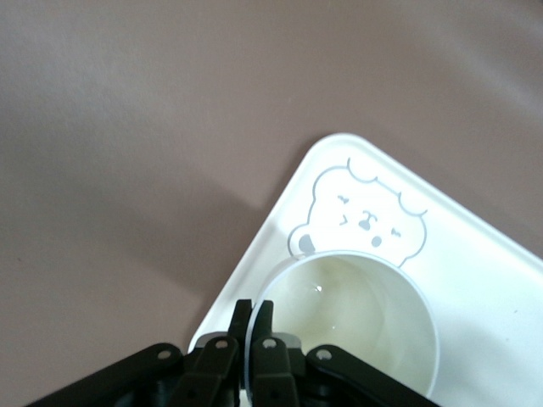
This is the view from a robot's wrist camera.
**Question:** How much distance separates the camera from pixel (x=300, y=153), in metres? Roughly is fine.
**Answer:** ~0.25 metres.

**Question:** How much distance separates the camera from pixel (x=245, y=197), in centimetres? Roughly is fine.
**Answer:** ~25 centimetres.

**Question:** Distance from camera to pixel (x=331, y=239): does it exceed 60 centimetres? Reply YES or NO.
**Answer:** NO.

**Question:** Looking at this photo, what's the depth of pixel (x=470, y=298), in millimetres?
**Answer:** ~265 millimetres.

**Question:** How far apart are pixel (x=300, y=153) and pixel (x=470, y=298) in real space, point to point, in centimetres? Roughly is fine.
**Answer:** ~18 centimetres.

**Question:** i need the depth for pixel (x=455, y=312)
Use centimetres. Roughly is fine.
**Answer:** ~26 centimetres.

